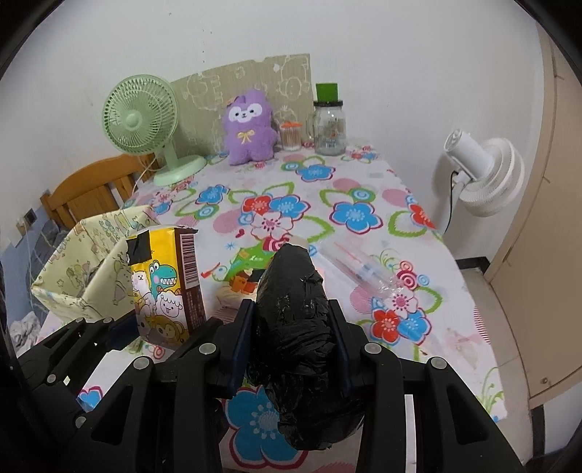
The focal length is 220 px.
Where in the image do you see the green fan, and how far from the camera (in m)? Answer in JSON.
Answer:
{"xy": [146, 123], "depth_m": 0.376}

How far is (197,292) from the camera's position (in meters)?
0.120

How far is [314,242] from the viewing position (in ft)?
0.964

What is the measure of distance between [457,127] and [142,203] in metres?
1.010

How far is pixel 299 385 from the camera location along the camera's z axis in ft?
0.276

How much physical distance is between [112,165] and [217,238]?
0.704 meters

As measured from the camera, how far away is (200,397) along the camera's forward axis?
2.10 inches

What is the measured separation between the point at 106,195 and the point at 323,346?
3.419ft

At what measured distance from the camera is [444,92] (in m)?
0.455

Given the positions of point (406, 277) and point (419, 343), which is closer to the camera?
point (419, 343)

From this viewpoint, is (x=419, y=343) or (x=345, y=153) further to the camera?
(x=345, y=153)

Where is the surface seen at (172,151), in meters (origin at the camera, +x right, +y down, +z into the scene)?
(-0.332, -0.280, 0.535)

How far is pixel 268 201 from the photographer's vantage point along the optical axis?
15.12 inches

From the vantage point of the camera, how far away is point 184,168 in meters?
0.541

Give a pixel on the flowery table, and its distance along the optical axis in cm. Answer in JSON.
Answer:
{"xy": [349, 189], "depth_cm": 38.9}

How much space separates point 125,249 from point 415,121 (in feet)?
2.598

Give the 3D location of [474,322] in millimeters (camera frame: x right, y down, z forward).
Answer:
(204, 81, 174)

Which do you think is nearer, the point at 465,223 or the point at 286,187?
the point at 286,187

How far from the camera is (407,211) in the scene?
32.5cm

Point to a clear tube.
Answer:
(360, 269)
